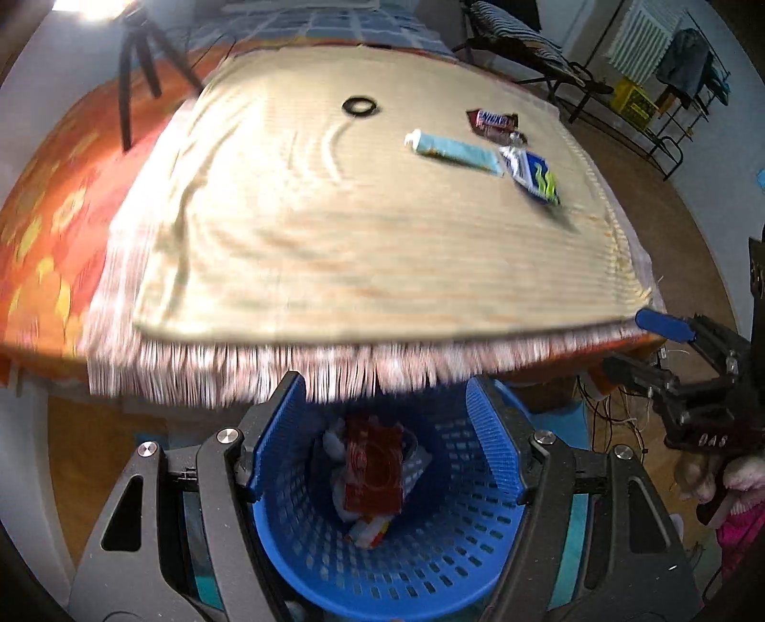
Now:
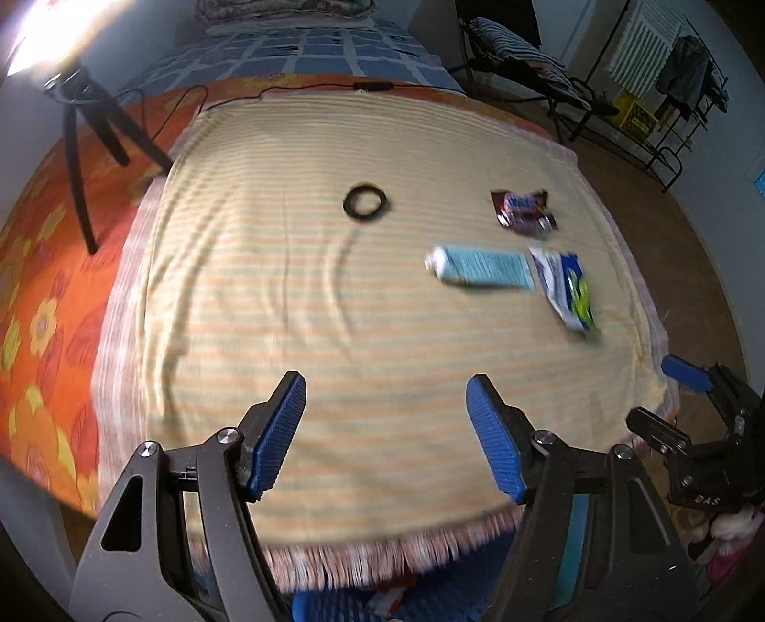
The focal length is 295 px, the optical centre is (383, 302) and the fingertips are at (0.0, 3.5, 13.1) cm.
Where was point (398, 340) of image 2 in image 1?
[380, 183]
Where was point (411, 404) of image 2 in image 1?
[389, 224]
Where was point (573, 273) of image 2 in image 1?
[539, 167]
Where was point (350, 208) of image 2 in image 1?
[347, 108]
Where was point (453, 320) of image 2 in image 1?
[428, 177]
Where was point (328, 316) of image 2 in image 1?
[324, 166]
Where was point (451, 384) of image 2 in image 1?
[425, 216]
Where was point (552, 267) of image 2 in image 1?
[518, 158]
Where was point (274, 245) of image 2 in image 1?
[285, 129]
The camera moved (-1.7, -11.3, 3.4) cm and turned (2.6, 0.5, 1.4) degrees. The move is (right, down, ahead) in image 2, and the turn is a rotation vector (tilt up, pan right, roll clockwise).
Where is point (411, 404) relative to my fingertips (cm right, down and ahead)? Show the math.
Match in image 1: (389, 224)
Lens distortion: small
Without the rotation = (389, 224) rotated by (-2.6, -0.5, -1.4) degrees = (385, 238)
Shift in y = 238 - 404 = -166 px
Pixels from centre = 238 - 302 = -64 px
Depth = (focal length * move down - pixels from centre * move ahead) / shift = (295 * (-11.3) - (-64) * 3.4) / (-166) = (-3333.5 - (-217.6)) / (-166) = -3115.9 / (-166) = 18.8 cm
Right of the camera ≈ 1.8 cm
Down from the camera ≈ 6.7 cm
Offset = (right, down, depth) - fingertips = (1.8, 6.7, 18.8) - (0.0, 3.5, 13.1) = (1.8, 3.2, 5.7) cm
Between the fingers? no
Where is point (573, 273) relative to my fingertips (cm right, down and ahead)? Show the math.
Match in image 1: (539, 167)
Lens distortion: too large to triangulate
Estimated depth ≈ 23.6 cm
Right of the camera ≈ 17.9 cm
Down from the camera ≈ -2.7 cm
Offset = (right, down, depth) - fingertips = (17.9, -2.7, 23.6) - (0.0, 3.5, 13.1) = (17.9, -6.2, 10.5) cm
Between the fingers? no
